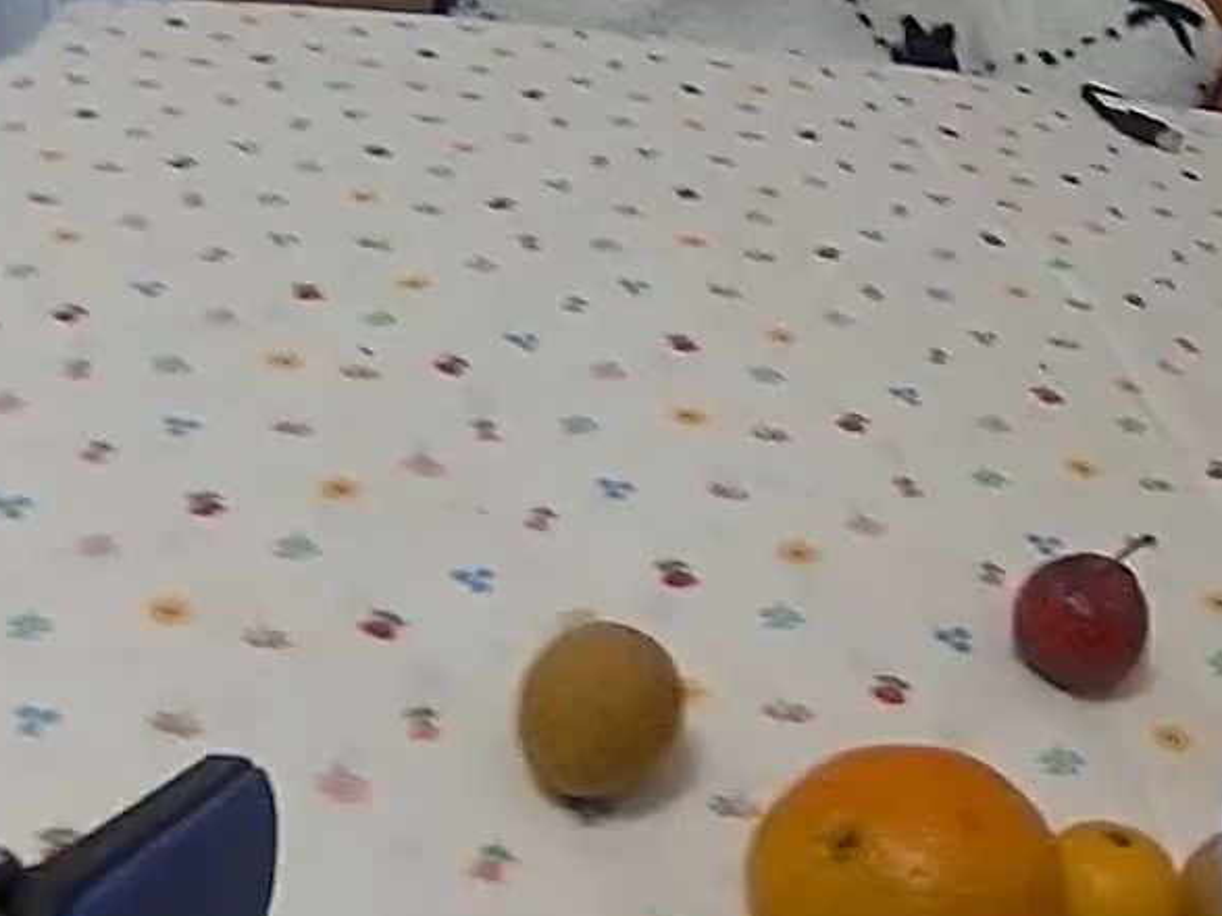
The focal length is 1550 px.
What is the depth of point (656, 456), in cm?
32.3
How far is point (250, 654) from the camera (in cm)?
24.8
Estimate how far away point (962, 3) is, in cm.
91.5
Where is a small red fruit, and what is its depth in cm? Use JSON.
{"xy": [1079, 617], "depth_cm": 27.5}
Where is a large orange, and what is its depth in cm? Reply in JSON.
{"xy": [904, 881], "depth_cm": 18.9}
